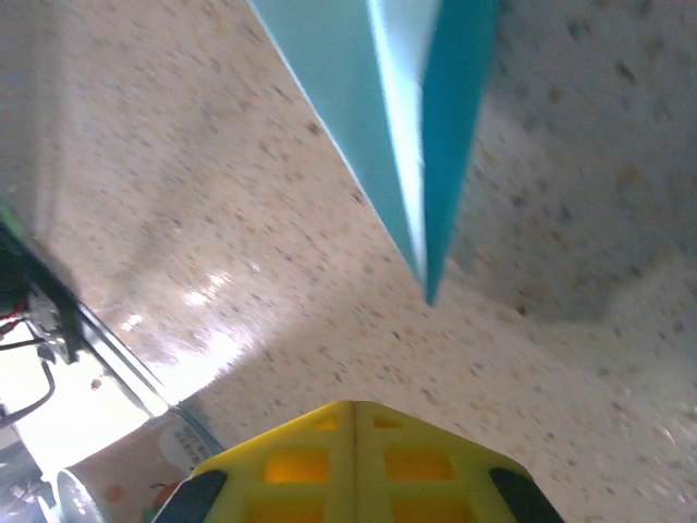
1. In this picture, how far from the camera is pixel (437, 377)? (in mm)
It's about 128 mm away.
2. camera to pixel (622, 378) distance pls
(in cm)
It's about 9.6 cm away.
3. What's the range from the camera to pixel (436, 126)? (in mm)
Somewhere near 85 mm.
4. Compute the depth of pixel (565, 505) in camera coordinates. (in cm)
The camera is 11.6 cm from pixel (565, 505).
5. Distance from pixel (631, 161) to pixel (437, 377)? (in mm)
My estimate is 77 mm.
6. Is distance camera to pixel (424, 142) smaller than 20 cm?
yep
